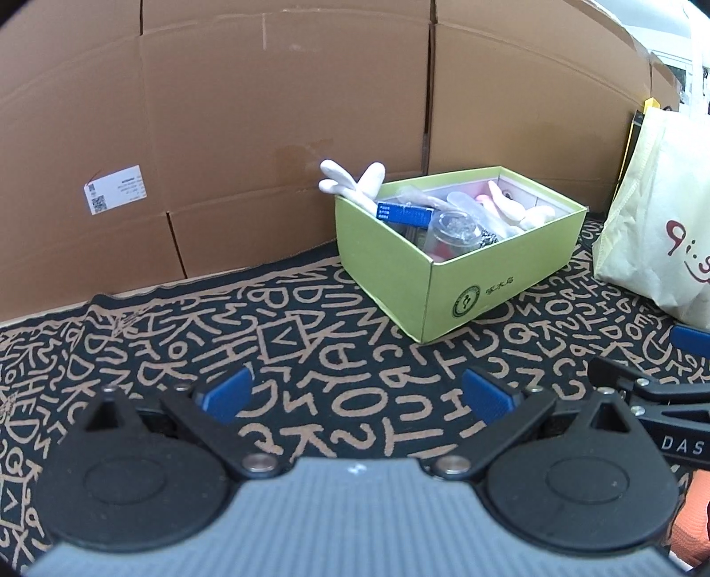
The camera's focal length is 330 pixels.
I'd like the distance from the camera to the lettered mat @ (x=275, y=355). Report lengths in cm.
Answer: Approx. 27.6 cm.
Let me check the distance from the lettered mat @ (x=275, y=355) to pixel (x=104, y=294). Report lengths in cm.
Answer: Approx. 28.2 cm.
Need depth of pixel (x=313, y=252) from the camera. Report lengths in cm.
Answer: Approx. 41.7 cm.
From this vantage point, how far off is pixel (x=283, y=119) (cm)?
Answer: Approx. 32.6 cm.
the camera and pixel (x=144, y=272) less than 50 cm apart? Answer yes or no.
Answer: Yes.
